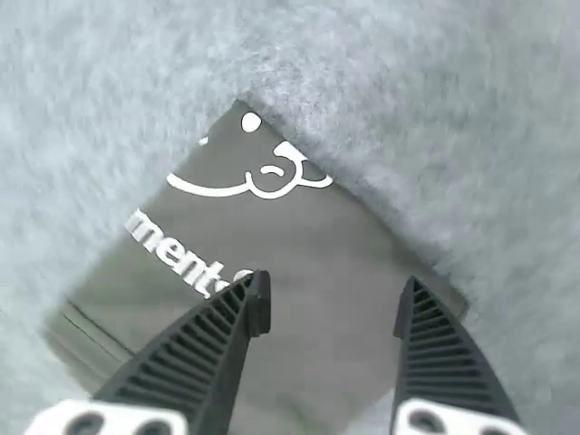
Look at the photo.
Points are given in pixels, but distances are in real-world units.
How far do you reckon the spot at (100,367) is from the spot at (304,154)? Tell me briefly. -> Looks like 6.7 in.
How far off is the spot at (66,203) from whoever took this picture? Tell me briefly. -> Roughly 9.3 in from the viewpoint.
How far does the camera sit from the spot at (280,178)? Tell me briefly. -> About 8.8 in.
